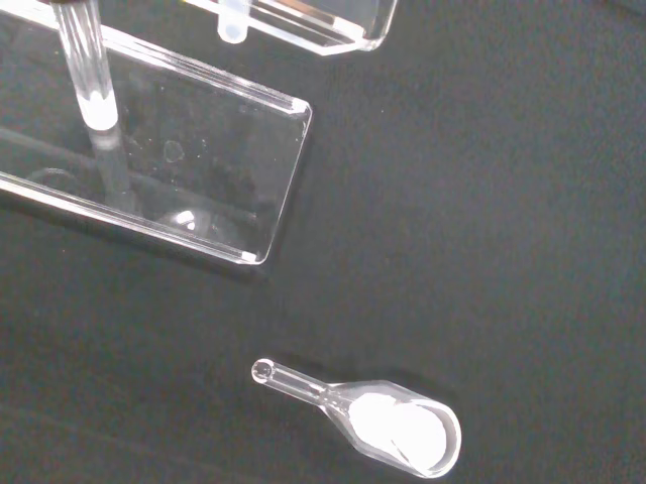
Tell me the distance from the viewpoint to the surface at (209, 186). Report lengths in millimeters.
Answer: approx. 316 millimeters
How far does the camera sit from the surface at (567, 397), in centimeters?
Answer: approx. 33.4 centimeters
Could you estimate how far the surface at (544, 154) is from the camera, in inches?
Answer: approx. 14.6 inches
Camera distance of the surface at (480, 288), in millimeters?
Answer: approx. 339 millimeters
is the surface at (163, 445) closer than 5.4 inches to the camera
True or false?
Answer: false
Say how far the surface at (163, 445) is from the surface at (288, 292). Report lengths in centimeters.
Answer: approx. 9.1 centimeters
